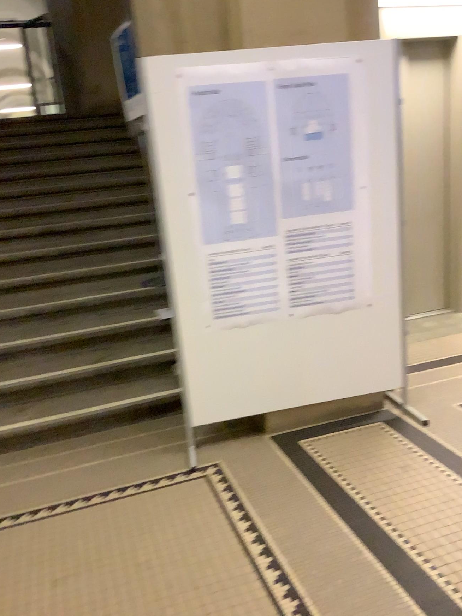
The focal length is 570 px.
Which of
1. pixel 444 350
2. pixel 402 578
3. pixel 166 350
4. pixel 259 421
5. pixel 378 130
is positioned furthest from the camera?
pixel 444 350

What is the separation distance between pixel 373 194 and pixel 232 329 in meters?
0.99

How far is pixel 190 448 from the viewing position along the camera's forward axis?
9.56 ft

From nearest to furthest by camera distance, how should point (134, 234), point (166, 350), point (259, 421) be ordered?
point (259, 421)
point (166, 350)
point (134, 234)

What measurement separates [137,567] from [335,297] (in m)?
1.63

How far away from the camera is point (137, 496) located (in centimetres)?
260

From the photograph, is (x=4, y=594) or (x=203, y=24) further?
(x=203, y=24)

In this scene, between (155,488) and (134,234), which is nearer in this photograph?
(155,488)

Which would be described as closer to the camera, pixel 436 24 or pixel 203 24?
pixel 203 24

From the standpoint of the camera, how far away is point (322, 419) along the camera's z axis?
315 centimetres

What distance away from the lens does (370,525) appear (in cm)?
223

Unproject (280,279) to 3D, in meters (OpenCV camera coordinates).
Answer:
(0.25, -0.15, 2.89)

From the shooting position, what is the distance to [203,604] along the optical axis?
190cm

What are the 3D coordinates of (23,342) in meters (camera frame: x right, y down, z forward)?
(-1.37, 0.23, 3.71)

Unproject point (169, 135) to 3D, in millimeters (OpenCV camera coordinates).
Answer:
(-287, -796, 2619)

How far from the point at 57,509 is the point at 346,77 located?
243 cm

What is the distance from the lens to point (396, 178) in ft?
9.65

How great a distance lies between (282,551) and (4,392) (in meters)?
2.15

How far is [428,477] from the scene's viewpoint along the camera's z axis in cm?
250

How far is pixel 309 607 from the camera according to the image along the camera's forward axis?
1.85 metres

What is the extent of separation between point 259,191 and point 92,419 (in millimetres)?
1695

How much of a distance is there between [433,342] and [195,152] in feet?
8.04

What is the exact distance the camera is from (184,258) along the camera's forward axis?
108 inches
